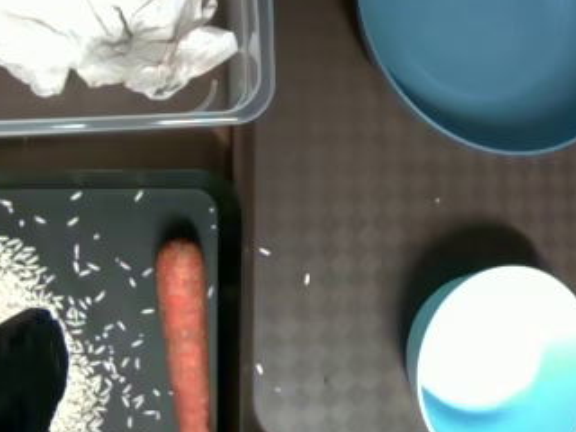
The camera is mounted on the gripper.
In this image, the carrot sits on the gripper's left.
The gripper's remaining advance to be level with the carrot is 7 in.
